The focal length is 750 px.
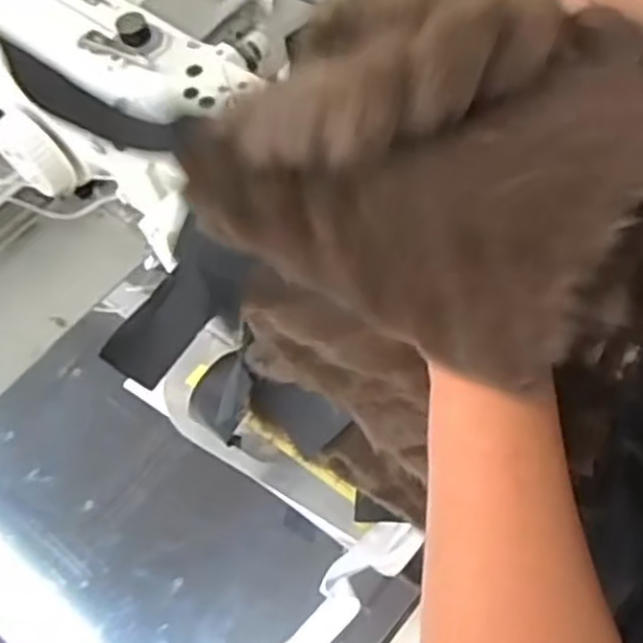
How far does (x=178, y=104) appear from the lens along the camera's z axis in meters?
0.57

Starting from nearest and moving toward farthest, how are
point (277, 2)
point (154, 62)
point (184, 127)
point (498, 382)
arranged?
1. point (498, 382)
2. point (184, 127)
3. point (154, 62)
4. point (277, 2)

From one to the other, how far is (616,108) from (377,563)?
40.9 cm

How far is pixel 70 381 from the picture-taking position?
2.532 ft

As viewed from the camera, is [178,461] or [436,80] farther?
[178,461]

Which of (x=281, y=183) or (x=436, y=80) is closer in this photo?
(x=436, y=80)

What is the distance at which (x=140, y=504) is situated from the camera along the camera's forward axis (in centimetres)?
69.1

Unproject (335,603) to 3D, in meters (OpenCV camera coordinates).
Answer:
(0.011, 0.234, 0.605)

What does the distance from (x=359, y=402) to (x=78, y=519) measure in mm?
349

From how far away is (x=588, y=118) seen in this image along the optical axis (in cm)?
36.7

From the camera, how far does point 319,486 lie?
2.190 ft

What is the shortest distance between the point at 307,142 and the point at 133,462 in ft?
1.37

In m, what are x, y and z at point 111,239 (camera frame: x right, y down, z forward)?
(-0.228, -0.086, 0.881)

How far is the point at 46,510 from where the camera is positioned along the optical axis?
71.2cm

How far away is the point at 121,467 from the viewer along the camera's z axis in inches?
28.21

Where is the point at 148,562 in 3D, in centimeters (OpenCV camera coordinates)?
(-15.1, 21.2, 65.9)

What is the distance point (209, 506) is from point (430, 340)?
382 millimetres

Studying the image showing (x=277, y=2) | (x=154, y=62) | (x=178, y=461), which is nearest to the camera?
(x=154, y=62)

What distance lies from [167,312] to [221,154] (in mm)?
109

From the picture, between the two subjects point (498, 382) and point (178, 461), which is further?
point (178, 461)

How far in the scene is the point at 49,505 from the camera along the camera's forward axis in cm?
71.5

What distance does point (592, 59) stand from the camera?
411mm

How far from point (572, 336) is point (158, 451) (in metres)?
0.49
